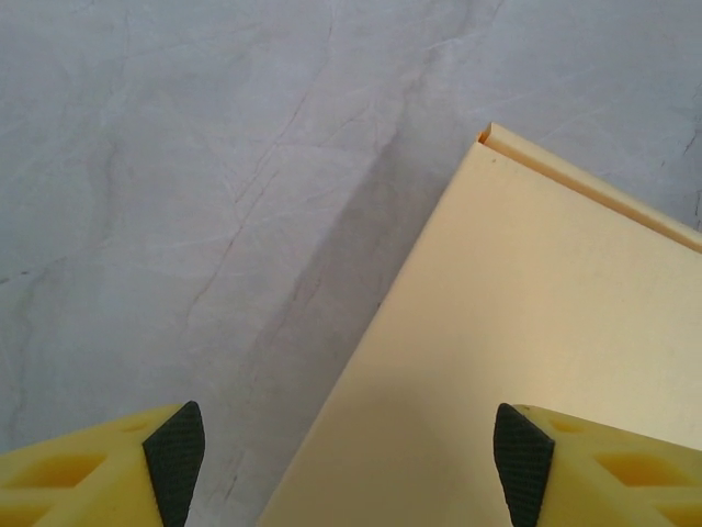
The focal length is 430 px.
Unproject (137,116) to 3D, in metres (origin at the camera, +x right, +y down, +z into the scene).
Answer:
(-0.085, -0.060, 0.175)

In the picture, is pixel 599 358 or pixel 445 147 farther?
pixel 445 147

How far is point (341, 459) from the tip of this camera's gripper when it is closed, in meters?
0.013

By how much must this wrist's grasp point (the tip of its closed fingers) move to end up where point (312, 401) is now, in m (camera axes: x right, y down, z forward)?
(-0.012, 0.013, 0.059)

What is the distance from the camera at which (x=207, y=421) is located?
150 millimetres

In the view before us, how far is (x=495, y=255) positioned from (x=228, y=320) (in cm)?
9.6

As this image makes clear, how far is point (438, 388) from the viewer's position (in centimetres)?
10.7

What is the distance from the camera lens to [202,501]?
144 millimetres

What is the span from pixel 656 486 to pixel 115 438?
83 millimetres

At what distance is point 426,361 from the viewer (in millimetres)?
107

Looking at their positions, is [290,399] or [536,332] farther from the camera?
[290,399]

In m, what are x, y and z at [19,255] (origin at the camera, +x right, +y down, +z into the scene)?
(-0.124, -0.004, 0.162)

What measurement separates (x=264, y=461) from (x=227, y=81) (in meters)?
0.148

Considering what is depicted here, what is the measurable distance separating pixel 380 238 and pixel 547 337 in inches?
2.85

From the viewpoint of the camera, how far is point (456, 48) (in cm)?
18.3

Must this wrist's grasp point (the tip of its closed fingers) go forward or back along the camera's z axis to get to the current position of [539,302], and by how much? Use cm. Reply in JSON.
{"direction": "forward", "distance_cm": 1.9}

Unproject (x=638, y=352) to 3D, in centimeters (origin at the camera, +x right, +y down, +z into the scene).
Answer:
(7.7, 2.3, 11.1)

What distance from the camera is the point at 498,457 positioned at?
0.299ft

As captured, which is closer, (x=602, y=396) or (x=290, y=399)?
(x=602, y=396)

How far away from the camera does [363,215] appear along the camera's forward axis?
0.166 metres

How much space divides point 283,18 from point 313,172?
0.074 metres

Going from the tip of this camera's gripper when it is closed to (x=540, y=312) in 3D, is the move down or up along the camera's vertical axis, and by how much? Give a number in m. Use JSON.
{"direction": "up", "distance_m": 0.023}

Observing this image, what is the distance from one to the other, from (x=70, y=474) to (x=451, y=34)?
0.198 meters

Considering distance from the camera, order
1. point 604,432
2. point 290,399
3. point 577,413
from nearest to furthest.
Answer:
point 604,432, point 577,413, point 290,399

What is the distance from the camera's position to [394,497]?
10.1 cm

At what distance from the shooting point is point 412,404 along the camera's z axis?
4.14 inches

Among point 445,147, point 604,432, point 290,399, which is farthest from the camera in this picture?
point 445,147
